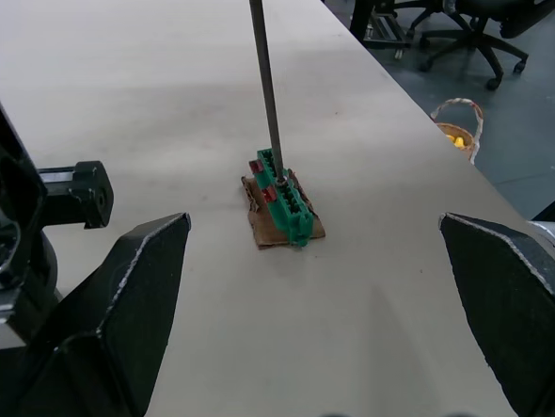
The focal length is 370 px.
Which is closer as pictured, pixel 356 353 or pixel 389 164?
pixel 356 353

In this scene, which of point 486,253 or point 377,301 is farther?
point 377,301

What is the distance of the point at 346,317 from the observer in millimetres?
131

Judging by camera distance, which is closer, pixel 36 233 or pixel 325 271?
pixel 36 233

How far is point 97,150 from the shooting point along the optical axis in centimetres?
19.4

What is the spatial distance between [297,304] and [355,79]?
0.179 metres

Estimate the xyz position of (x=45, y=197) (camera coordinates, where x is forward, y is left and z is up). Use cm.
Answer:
(8.0, 5.0, 0.2)

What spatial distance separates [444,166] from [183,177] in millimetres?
133

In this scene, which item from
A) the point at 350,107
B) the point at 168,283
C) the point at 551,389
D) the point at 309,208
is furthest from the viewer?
the point at 350,107

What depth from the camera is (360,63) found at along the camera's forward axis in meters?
0.273

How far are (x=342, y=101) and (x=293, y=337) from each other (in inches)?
6.26

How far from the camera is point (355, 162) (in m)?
0.190

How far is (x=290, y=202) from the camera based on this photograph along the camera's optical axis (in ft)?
0.484

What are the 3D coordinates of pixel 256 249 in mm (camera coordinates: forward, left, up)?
(150, 8, -17)

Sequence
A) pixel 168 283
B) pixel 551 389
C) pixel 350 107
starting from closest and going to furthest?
pixel 551 389
pixel 168 283
pixel 350 107

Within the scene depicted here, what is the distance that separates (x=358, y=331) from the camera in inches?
5.02

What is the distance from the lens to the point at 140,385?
0.221 feet

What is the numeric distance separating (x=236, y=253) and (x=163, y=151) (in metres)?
0.081

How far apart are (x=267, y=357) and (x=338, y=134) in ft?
0.428

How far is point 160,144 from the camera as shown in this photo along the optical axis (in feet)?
0.659

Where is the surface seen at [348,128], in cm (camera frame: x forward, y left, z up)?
(21.2, -4.1, 4.6)

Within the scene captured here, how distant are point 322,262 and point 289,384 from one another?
4.8cm

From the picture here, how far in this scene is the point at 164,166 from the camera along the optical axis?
189mm
